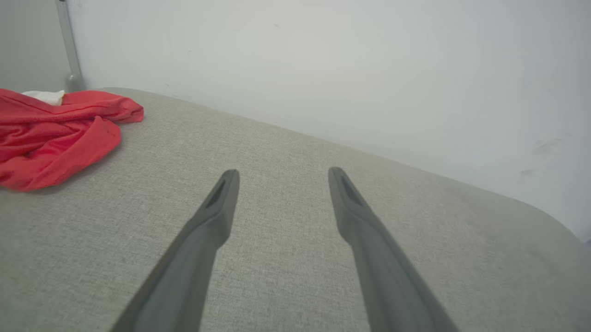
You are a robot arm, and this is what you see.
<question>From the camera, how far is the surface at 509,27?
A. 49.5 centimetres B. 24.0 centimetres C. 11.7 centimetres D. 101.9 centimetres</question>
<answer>A. 49.5 centimetres</answer>
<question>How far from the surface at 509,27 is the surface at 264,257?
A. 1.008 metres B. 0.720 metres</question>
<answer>B. 0.720 metres</answer>
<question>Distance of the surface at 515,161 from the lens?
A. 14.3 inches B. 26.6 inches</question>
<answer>B. 26.6 inches</answer>
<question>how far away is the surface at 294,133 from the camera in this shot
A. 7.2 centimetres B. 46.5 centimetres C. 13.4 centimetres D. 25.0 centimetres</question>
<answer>B. 46.5 centimetres</answer>
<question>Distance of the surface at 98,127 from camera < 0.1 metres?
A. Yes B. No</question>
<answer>B. No</answer>
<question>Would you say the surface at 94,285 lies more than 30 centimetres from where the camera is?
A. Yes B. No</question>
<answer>B. No</answer>
